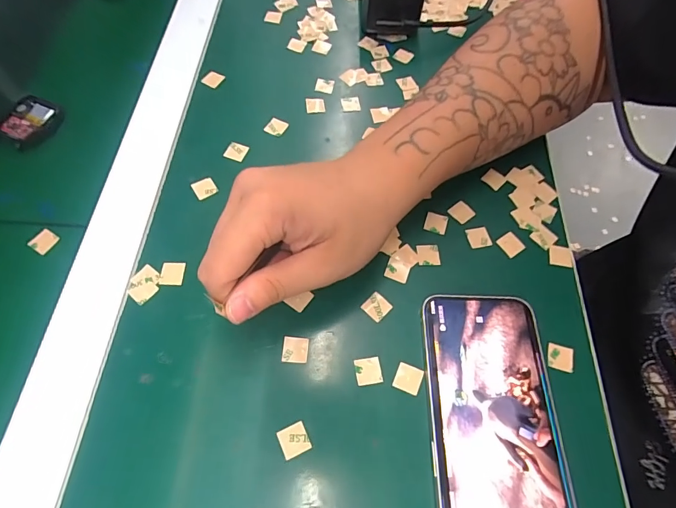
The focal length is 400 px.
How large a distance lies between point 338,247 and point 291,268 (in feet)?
0.088

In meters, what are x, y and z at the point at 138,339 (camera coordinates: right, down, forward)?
(-0.121, 0.052, 0.244)

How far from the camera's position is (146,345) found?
243 millimetres

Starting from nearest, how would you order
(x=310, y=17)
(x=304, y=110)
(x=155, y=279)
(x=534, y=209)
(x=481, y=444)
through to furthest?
(x=481, y=444)
(x=155, y=279)
(x=534, y=209)
(x=304, y=110)
(x=310, y=17)

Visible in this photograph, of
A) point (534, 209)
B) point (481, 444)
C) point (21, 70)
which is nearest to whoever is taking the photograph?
point (481, 444)

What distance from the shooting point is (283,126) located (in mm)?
327

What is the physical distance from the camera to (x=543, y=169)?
1.038 ft

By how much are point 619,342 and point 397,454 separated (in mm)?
179

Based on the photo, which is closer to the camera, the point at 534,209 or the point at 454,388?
the point at 454,388

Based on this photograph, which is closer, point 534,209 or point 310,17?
point 534,209

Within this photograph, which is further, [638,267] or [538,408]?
[638,267]

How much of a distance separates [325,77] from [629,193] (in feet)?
4.103

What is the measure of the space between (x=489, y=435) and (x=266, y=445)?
0.123 meters

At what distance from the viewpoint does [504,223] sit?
0.967 ft

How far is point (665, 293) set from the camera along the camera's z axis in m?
0.237

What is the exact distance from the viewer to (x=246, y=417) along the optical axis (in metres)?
0.226

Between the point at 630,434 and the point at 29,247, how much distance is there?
41.9cm

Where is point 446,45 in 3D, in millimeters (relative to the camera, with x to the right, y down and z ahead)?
(106, -203, 393)

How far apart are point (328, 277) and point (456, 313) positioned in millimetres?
92

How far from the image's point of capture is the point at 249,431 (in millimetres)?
224

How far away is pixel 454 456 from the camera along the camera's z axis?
216 millimetres

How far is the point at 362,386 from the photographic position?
0.781 ft

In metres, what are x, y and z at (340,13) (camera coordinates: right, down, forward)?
(0.002, -0.237, 0.397)
